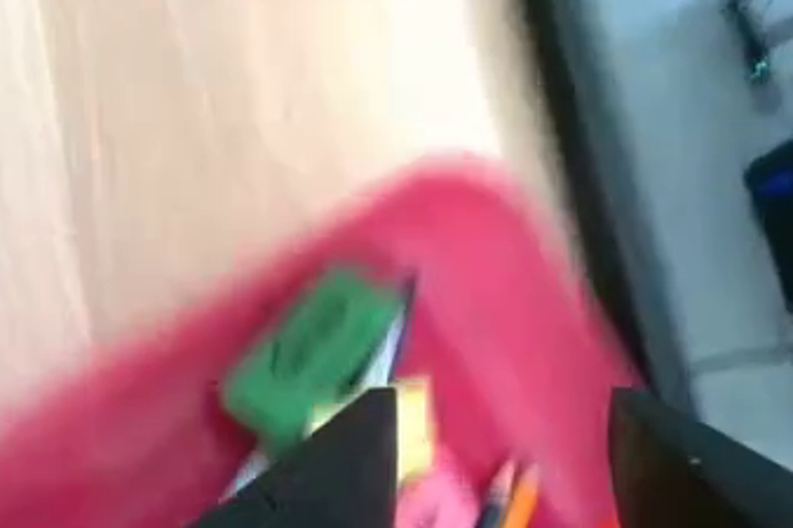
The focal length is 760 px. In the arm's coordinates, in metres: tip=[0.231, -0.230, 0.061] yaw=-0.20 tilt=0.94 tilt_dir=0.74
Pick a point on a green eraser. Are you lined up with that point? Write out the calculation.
Green eraser: pixel (308, 350)
Spot straight below the gripper: (253, 464)
Error right in the picture ≈ 0.005 m
Error up in the picture ≈ 0.025 m
Picture right, in the arm's axes = (cos(yaw), sin(yaw)) = (cos(-0.20), sin(-0.20)) = (0.980, -0.199)
Picture up, in the arm's axes = (-sin(yaw), cos(yaw)) = (0.199, 0.980)
Move = error right * picture right + error up * picture up = 0.005 * (0.980, -0.199) + 0.025 * (0.199, 0.980) = (0.010, 0.024) m
New position = tip + move = (0.231, -0.230) + (0.010, 0.024) = (0.241, -0.206) m
Length of the move = sqrt(0.010^2 + 0.024^2) = 0.026 m
Lined up (within 0.02 m)? 0.026 >= 0.02, so no
